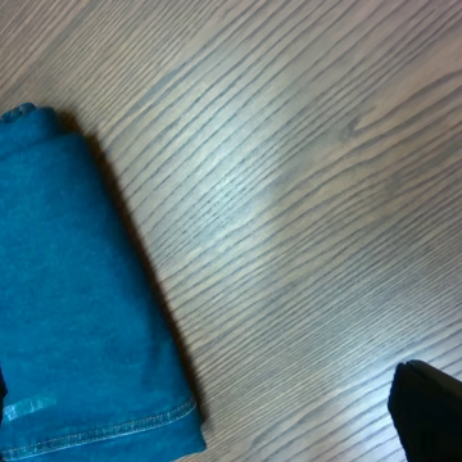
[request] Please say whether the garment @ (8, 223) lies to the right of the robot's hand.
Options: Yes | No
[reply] No
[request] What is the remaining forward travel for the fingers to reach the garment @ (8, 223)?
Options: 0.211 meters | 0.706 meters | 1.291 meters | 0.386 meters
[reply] 0.211 meters
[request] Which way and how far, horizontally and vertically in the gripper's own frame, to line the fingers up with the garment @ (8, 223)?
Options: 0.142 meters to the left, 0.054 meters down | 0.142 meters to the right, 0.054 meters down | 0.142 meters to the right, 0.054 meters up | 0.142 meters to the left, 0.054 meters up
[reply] 0.142 meters to the left, 0.054 meters down
